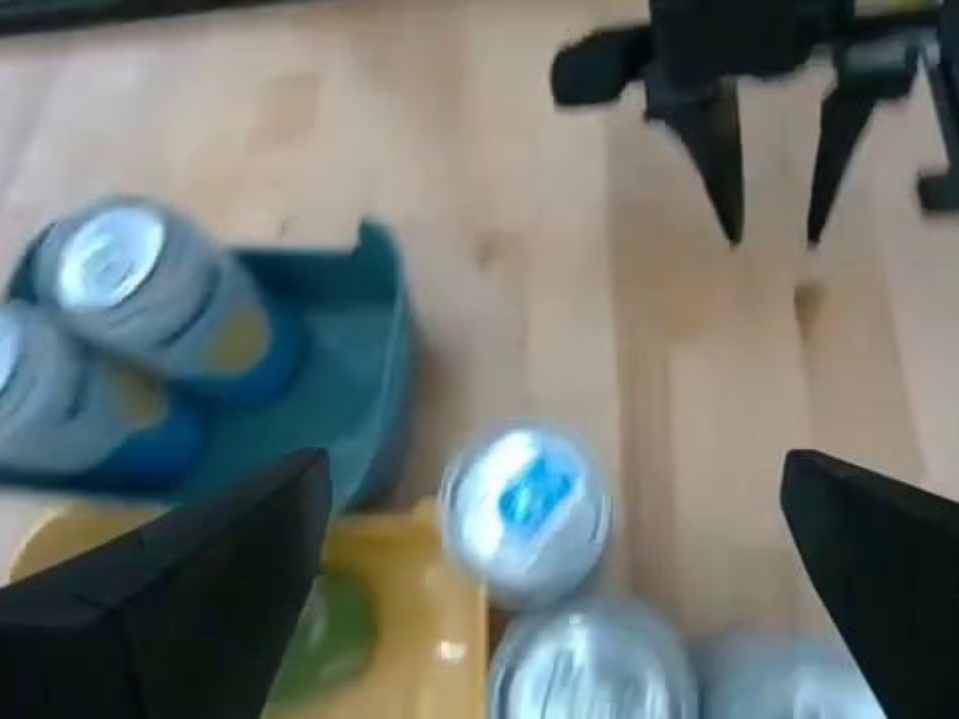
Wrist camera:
Would a robot be mistaken if it reported that the blue-tabbed soda can at pixel [138, 280] appears right of the green can at pixel [334, 638] in the camera image? Answer: yes
From the camera's viewpoint, should the green can at pixel [334, 638] be moved right or left to close the sideways gap to the blue-tabbed soda can at pixel [138, 280]? Answer: left
In a top-to-bottom list of what's in the photo, would the blue-tabbed soda can at pixel [138, 280] be placed after the green can at pixel [334, 638]? Answer: no
